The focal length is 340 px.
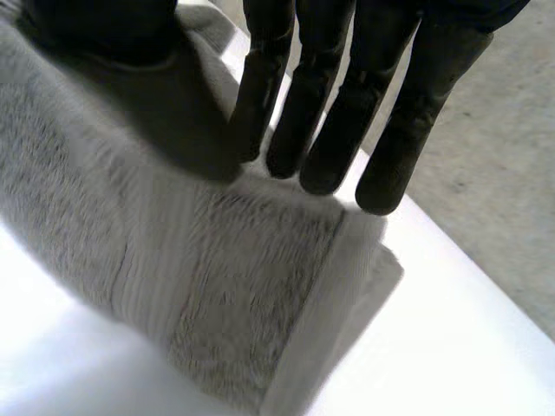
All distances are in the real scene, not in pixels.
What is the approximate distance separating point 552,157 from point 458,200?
0.144 m

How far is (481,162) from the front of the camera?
22.27 inches

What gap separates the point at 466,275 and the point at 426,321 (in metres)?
0.189

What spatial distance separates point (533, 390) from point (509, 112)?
0.396m

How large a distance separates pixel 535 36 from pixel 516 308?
1.379 ft

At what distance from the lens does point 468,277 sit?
21.06 inches

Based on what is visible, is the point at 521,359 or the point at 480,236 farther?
the point at 480,236

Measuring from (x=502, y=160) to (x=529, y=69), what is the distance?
13.9 cm

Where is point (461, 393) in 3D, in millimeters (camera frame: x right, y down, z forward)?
(188, 190, 340)

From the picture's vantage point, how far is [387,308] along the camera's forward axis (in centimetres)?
37.7

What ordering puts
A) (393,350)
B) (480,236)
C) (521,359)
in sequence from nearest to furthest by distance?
(393,350) → (521,359) → (480,236)

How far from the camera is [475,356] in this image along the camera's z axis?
1.305ft

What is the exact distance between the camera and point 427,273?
0.479 metres

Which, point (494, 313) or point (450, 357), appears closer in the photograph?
point (450, 357)

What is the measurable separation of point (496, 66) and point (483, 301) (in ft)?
1.209

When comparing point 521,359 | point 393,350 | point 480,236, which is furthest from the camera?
point 480,236

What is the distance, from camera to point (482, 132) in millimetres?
560

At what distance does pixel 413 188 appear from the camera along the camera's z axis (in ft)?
2.094

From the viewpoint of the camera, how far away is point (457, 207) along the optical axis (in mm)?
596

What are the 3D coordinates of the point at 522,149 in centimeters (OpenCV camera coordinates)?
(38.8, -8.7, 53.0)

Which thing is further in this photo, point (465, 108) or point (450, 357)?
point (465, 108)

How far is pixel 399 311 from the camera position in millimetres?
385

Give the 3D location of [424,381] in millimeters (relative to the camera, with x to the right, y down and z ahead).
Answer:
(144, 170, 325)
